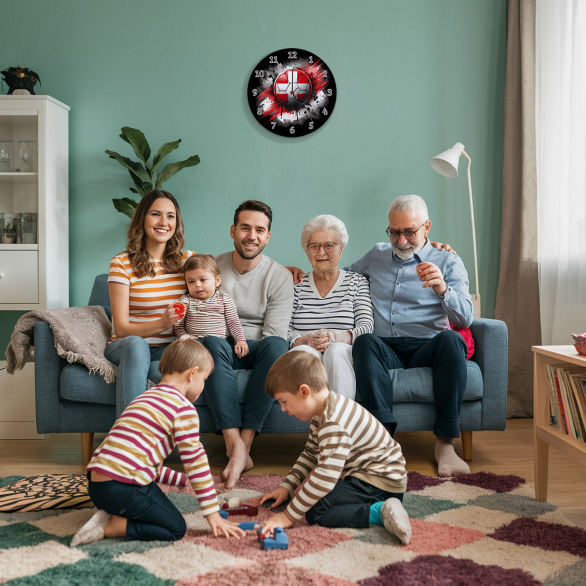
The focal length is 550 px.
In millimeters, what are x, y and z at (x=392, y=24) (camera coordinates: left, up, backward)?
(-588, 1583, -3252)

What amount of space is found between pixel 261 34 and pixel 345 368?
2.18 meters

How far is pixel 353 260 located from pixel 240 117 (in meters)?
1.09

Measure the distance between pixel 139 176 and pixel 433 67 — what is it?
72.1 inches

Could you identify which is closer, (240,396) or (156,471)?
(156,471)

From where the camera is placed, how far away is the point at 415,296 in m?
2.41

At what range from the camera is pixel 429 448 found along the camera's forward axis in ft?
8.04

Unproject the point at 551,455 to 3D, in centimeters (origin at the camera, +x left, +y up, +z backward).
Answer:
(-111, -70, -237)

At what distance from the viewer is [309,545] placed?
1414 millimetres

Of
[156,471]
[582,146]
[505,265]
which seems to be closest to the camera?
[156,471]

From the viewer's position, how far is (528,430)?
2.78 meters

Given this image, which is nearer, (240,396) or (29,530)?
(29,530)

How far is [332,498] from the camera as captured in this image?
1.55 meters

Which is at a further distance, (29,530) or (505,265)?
(505,265)

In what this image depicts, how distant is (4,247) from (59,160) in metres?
0.58

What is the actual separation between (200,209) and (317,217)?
42.0 inches

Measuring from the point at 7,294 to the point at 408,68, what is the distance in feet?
8.62

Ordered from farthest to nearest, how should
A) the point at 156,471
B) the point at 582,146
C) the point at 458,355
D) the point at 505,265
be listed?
1. the point at 505,265
2. the point at 582,146
3. the point at 458,355
4. the point at 156,471

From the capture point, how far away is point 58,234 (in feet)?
10.2

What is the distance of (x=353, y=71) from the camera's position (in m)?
3.27

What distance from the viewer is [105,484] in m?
1.36

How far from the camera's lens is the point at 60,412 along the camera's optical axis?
2.19 meters

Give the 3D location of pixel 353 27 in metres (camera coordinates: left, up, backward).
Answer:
(-0.36, 1.57, -3.25)
